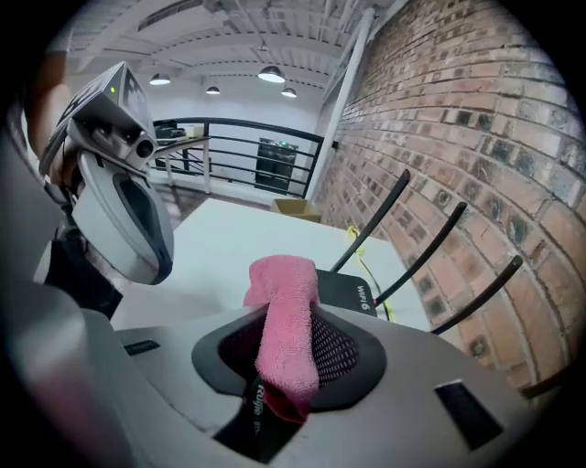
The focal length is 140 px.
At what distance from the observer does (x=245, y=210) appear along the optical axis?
36.3 centimetres

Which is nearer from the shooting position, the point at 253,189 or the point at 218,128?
the point at 253,189

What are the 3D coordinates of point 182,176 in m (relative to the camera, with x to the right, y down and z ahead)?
(-1.752, -0.904, 1.755)

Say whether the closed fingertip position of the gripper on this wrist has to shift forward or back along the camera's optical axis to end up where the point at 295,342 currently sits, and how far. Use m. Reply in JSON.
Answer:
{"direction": "back", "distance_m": 0.038}

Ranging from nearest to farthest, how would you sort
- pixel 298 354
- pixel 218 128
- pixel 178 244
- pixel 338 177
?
pixel 298 354
pixel 178 244
pixel 338 177
pixel 218 128

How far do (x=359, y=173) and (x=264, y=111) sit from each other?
15.546 feet

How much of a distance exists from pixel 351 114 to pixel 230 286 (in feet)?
5.586

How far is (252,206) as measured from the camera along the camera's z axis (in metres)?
1.771

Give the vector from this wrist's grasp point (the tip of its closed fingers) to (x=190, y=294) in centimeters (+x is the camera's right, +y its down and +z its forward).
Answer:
(-15.2, 4.2, 6.9)

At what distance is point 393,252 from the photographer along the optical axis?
0.383 m

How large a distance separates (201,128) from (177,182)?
101.0 centimetres

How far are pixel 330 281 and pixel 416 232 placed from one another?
0.344 m

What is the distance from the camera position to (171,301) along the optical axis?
15.7cm

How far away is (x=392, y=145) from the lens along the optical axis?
19.02 inches

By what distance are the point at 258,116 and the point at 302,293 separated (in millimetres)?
5379

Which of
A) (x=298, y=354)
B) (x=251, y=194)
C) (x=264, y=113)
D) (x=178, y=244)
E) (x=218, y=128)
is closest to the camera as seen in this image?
(x=298, y=354)

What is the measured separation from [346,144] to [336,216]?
0.710 metres

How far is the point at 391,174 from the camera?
0.481 meters

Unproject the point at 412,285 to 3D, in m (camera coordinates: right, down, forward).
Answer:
(0.323, 0.141, 0.293)

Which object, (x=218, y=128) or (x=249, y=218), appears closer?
(x=249, y=218)

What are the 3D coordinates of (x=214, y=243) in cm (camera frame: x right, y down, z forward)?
(-15.9, 2.0, 25.8)

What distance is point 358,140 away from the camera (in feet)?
2.809

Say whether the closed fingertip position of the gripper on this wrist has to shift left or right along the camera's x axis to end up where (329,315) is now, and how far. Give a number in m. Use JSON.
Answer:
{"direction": "right", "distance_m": 0.030}

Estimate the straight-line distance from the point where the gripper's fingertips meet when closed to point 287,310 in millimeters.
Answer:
23

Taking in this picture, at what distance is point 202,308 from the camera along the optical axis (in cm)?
16.7

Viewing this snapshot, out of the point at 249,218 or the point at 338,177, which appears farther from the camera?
the point at 338,177

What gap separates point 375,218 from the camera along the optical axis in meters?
0.162
